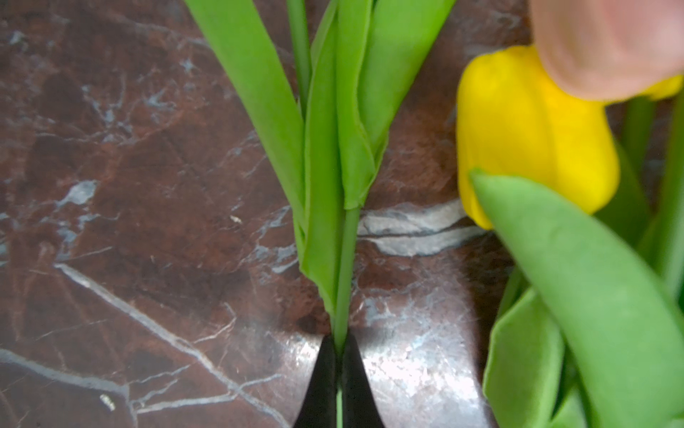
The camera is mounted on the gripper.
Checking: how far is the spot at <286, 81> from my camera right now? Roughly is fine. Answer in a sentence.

The distance between the lens and the spot at <286, 81> is 73 millimeters.

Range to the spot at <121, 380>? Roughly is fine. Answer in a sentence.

In this image, the depth of the spot at <121, 380> is roughly 108 millimeters.

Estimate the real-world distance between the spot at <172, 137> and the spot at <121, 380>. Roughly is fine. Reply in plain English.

Straight-line distance, the spot at <172, 137> to the spot at <121, 380>: 106 millimeters.

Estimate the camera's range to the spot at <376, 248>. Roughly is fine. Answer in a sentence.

The estimated depth of the spot at <376, 248> from the camera is 90 millimeters.

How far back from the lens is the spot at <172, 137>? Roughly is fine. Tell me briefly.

The spot at <172, 137> sits 89 millimeters from the camera.

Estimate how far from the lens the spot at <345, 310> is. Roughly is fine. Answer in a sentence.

The spot at <345, 310> has a depth from the camera of 90 millimeters.

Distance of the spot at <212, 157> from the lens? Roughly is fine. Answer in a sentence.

The camera's distance to the spot at <212, 157> comes out to 89 millimeters.

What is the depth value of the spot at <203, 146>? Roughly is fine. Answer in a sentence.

Judging by eye, the spot at <203, 146> is 89 millimeters from the camera.

